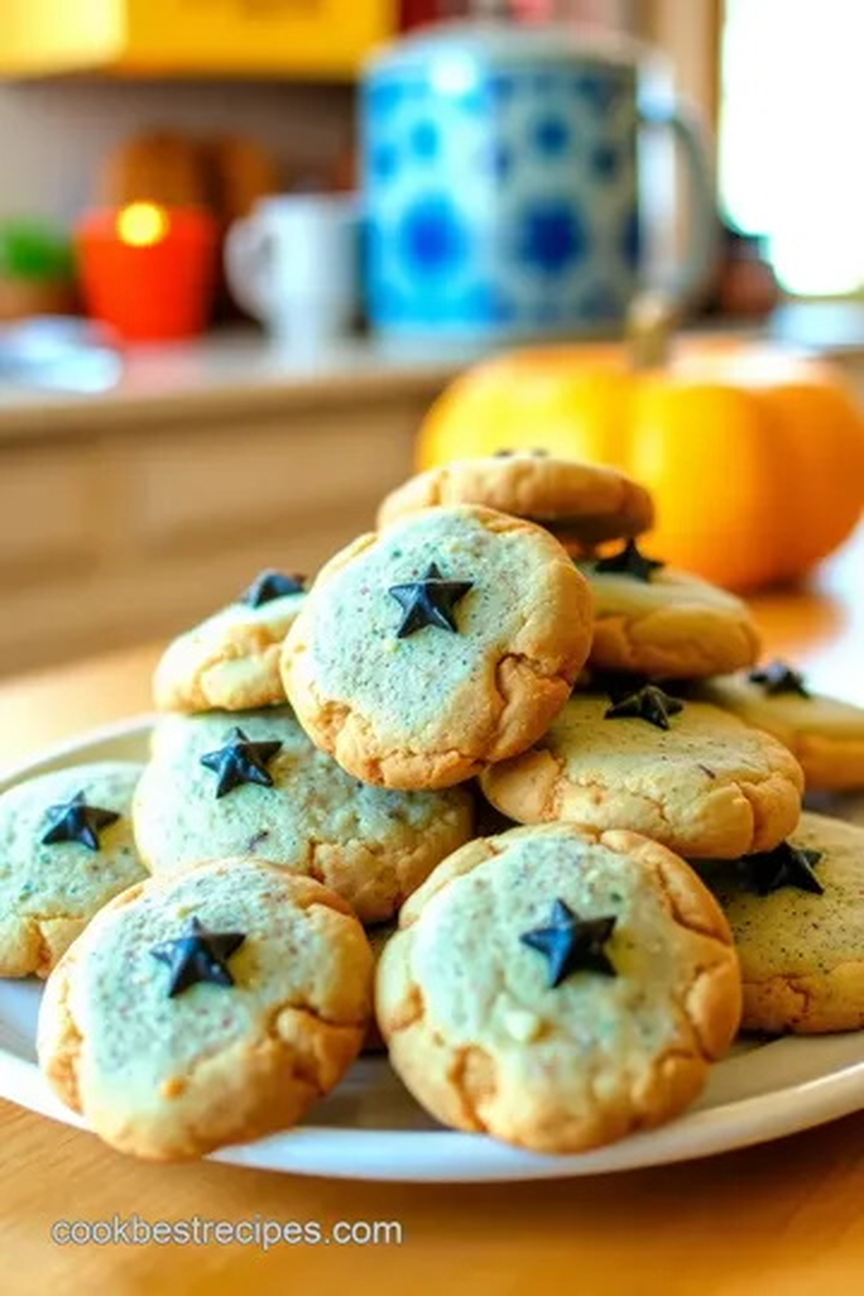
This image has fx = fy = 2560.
<question>What's the range from the camera to the blue patterned mug located at (514,183)? Use a full sentence.</question>
<answer>From the lens, the blue patterned mug located at (514,183) is about 5 ft away.</answer>
<question>Is the breadth of the red container located at (150,270) smaller than 0.7 ft? True or false?</question>
<answer>true</answer>
<question>How far is the mug handle located at (694,195) from where the picture was taken? Use a full sentence.</question>
<answer>The depth of the mug handle located at (694,195) is 5 ft.</answer>
<question>Give an estimate of the distance between the white cup located at (298,265) and the mug handle located at (694,195). Use a full sentence.</question>
<answer>The Euclidean distance from the white cup located at (298,265) to the mug handle located at (694,195) measures 1 ft.</answer>
